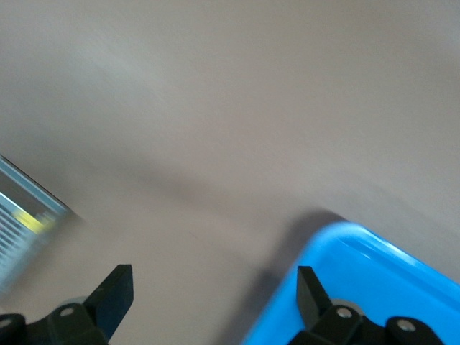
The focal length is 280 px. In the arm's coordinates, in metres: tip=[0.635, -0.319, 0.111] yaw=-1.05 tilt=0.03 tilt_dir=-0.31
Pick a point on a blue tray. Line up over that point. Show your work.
Blue tray: pixel (360, 269)
Going straight down, the gripper lands at: (219, 229)
Error right in the image ~ 0.142 m
Error up in the image ~ -0.044 m
Image right, in the arm's axes = (cos(yaw), sin(yaw)) = (cos(-1.05), sin(-1.05)) = (0.498, -0.867)
Image up, in the arm's axes = (-sin(yaw), cos(yaw)) = (0.867, 0.498)
Move = error right * image right + error up * image up = 0.142 * (0.498, -0.867) + (-0.044) * (0.867, 0.498) = (0.033, -0.145) m
Target = tip + move = (0.635, -0.319) + (0.033, -0.145) = (0.668, -0.464) m
Distance to move = sqrt(0.033**2 + (-0.145)**2) = 0.149 m
Lined up before the move (within 0.02 m)? 0.149 >= 0.02, so no
